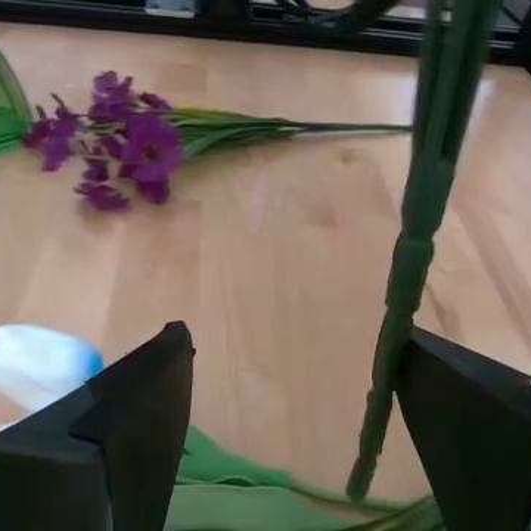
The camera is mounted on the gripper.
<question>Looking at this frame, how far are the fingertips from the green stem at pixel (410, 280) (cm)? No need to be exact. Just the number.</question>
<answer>3</answer>
